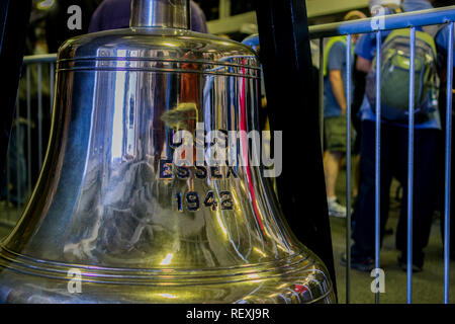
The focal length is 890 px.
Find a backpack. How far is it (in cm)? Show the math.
Position in the image: (401, 77)
Edge pixels: (398, 120), (410, 30)
Apparent size = sqrt((410 - 398)^2 + (120 - 30)^2) = 91 px
Real size ≈ 49.8 cm
Depth = focal length * real size / apparent size = 890 * 49.8 / 91 = 487.1 cm
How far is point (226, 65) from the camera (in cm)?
280.8
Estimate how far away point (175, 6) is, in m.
2.850
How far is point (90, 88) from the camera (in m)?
2.805
